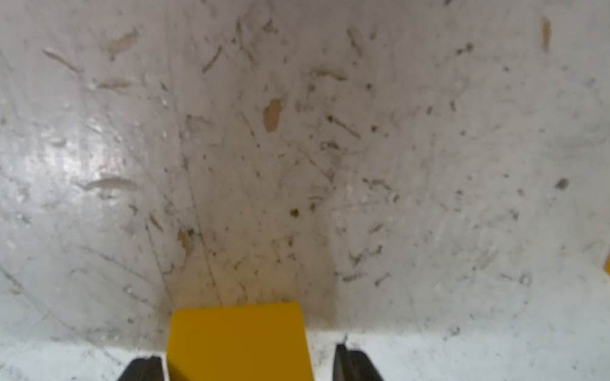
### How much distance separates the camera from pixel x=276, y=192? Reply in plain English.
Around 3.7 inches.

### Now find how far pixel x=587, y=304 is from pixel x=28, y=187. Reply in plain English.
approx 5.7 inches

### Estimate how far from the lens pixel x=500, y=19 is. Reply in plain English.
Depth: 3.4 inches.

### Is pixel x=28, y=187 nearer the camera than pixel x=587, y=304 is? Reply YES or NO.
YES.

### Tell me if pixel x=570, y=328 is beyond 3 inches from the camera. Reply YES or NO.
YES.

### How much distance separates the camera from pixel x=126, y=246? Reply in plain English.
About 3.6 inches.

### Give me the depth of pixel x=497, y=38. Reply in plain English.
Maybe 3.4 inches.

